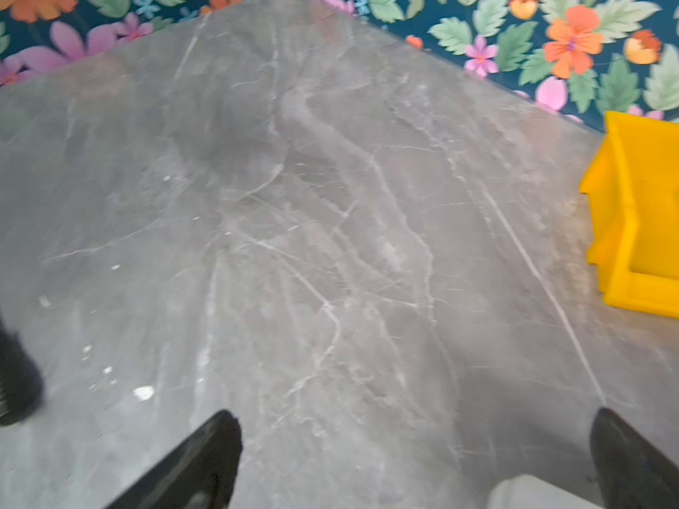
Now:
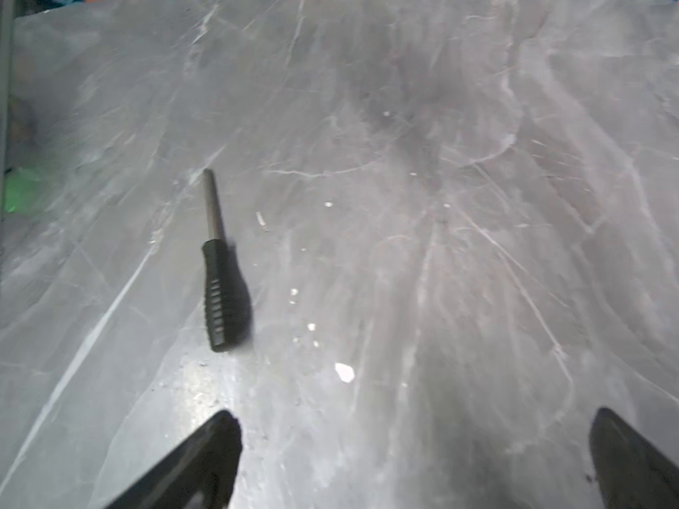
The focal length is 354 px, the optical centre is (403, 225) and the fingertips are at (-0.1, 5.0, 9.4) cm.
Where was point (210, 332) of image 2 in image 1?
out of view
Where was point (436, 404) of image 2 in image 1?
[230, 382]
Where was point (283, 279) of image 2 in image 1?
[74, 343]
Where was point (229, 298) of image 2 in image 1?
[12, 377]
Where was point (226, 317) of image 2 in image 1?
[8, 393]
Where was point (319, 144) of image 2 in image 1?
[101, 220]
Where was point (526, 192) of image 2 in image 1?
[295, 203]
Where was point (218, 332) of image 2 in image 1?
out of view
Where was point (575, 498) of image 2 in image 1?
[345, 399]
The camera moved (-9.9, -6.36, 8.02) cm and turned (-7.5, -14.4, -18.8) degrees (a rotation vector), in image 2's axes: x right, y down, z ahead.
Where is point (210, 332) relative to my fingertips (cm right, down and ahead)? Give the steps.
In image 1: out of view, so can't triangulate
Estimated depth ≈ 21.4 cm
Right of the camera ≈ -11.8 cm
Down from the camera ≈ 6.1 cm
From the fingertips = (right, down, depth) - fingertips = (-11.8, 6.1, 21.4) - (-0.1, 5.0, 9.4) = (-11.7, 1.1, 12.0) cm
Is that point where the fingertips would close? no
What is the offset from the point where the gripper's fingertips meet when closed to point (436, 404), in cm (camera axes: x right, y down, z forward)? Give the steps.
In image 1: (230, 382)
Lens distortion: small
With the camera's turn undone = (230, 382) rotated by (7.5, 14.4, 18.8) degrees = (305, 277)
Parallax in x = 305 - 436 = -131 px
Pixels from centre = 305 - 403 = -98 px
Depth = (focal length * move right - pixels from centre * move ahead) / parallax = (354 * (-9.9) - (-98) * 8.02) / (-131) = (-3504.6 - (-785.96)) / (-131) = -2718.64 / (-131) = 20.8 cm
Right of the camera ≈ 1.9 cm
Down from the camera ≈ 9.8 cm
From the fingertips = (right, down, depth) - fingertips = (1.9, 9.8, 20.8) - (-0.1, 5.0, 9.4) = (2.0, 4.8, 11.4) cm
Is that point where the fingertips would close? no
